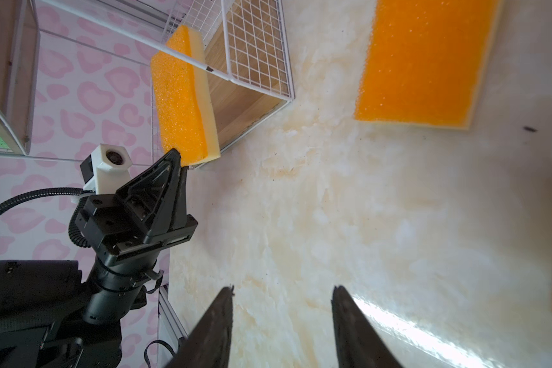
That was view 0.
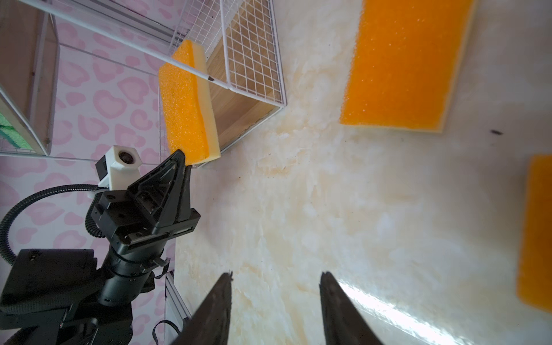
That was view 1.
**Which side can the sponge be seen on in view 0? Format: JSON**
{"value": "right"}

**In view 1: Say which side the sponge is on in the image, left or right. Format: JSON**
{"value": "right"}

